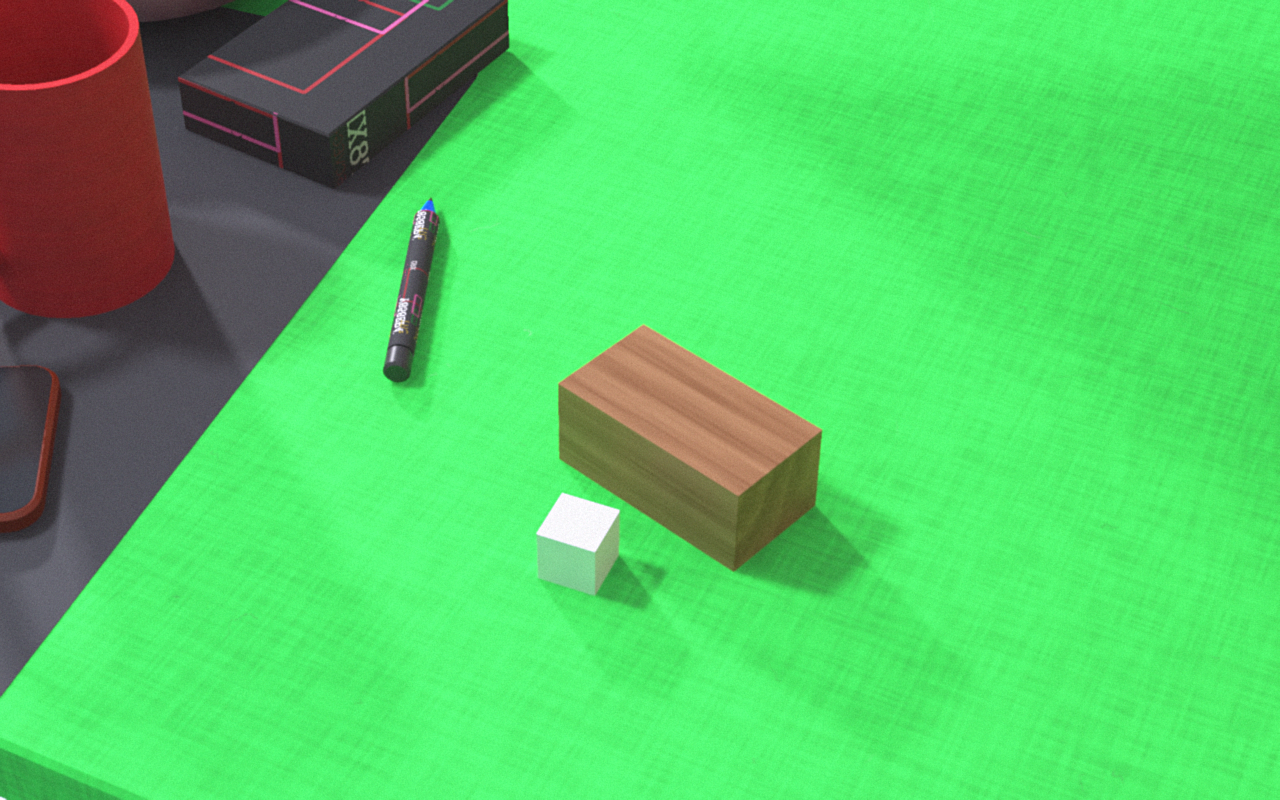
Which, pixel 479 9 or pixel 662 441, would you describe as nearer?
pixel 662 441

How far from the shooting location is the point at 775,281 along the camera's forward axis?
0.782 m

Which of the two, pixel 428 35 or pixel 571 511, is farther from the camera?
pixel 428 35

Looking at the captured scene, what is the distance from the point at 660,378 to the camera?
69.1 centimetres

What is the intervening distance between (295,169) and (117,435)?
0.500ft

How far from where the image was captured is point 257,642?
2.128 ft

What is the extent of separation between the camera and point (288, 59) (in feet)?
2.753

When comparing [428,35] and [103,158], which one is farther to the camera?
[428,35]

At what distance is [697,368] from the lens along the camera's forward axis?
27.36 inches

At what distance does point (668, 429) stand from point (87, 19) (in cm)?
25.7

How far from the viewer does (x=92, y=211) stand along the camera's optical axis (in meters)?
0.735

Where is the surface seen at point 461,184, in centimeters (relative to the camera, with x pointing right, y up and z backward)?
(-6.8, 8.2, -82.3)

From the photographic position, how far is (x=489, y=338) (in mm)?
756

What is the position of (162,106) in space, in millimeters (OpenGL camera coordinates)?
(-189, 116, -859)

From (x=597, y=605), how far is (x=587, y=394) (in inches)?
2.69

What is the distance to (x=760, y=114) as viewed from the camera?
0.861 meters

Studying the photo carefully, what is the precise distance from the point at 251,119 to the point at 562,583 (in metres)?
0.255
